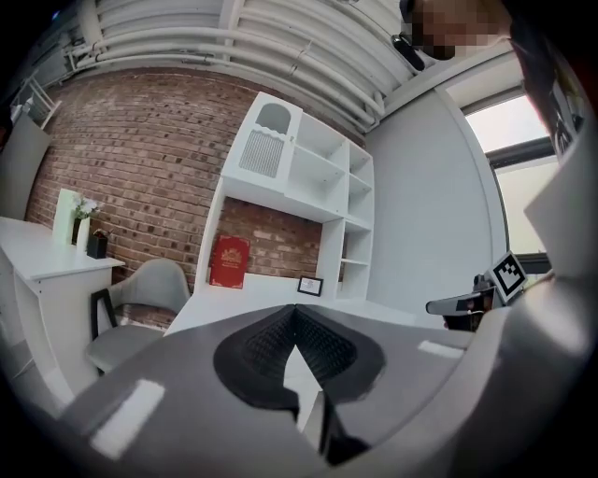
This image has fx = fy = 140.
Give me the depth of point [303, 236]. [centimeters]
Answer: 106 centimeters
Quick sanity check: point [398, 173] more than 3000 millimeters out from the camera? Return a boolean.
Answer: False
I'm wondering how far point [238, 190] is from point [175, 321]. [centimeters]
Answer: 63 centimeters
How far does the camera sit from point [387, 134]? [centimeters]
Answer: 135 centimeters
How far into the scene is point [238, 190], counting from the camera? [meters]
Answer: 0.69 meters
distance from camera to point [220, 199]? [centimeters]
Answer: 62 centimeters
